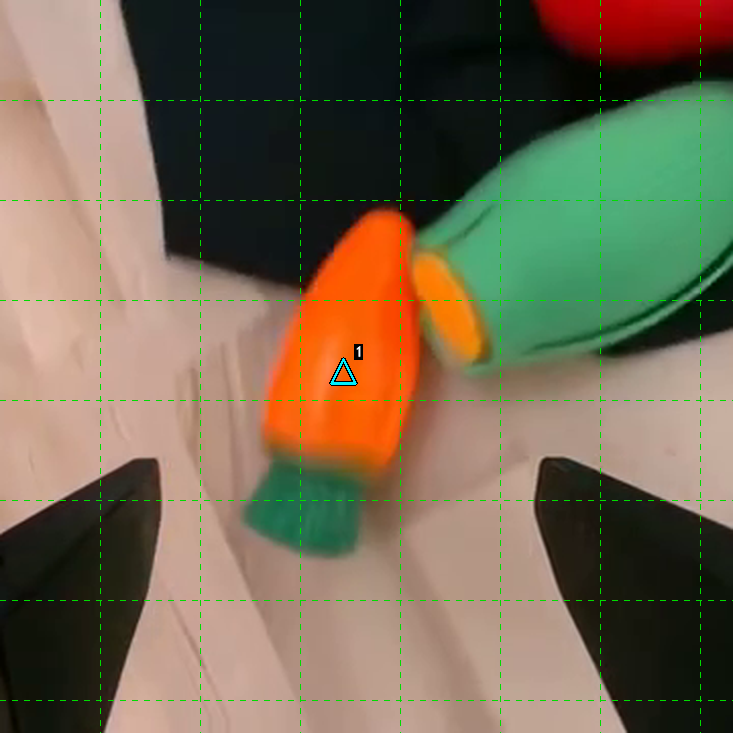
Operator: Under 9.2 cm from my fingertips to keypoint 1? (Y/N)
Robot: Y
